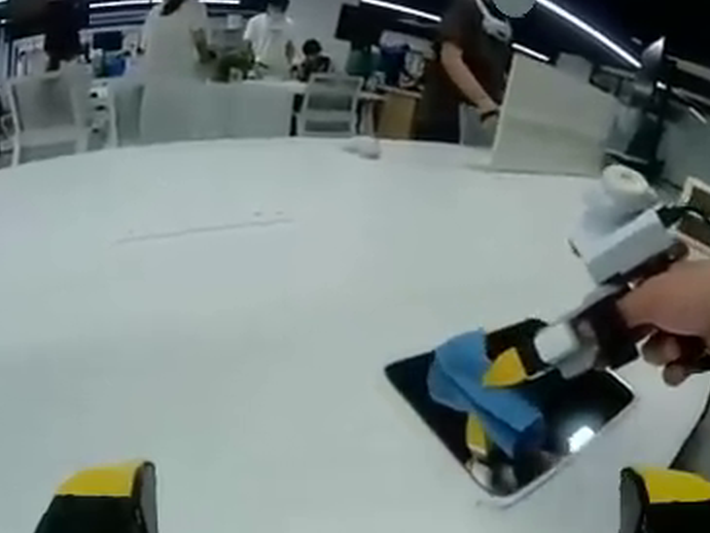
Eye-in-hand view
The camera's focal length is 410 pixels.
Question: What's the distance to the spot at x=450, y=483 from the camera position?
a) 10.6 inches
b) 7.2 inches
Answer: a)

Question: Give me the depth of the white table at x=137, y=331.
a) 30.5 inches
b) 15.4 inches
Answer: b)

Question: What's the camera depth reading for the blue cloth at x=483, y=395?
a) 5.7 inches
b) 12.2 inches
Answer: b)

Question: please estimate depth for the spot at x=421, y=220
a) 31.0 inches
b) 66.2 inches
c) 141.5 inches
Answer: a)

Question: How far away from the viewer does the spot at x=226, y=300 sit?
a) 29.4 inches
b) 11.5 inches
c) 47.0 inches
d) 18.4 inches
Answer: d)

